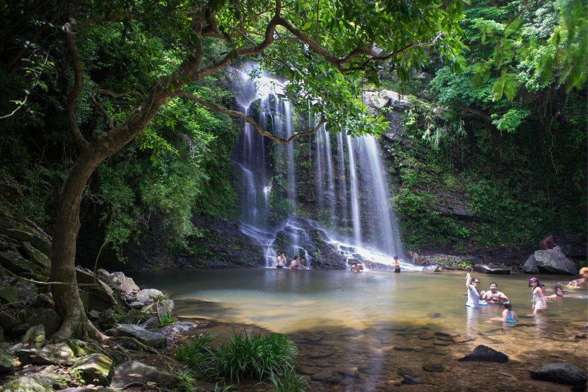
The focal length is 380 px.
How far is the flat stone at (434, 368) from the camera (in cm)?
469.1
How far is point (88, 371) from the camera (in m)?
3.266
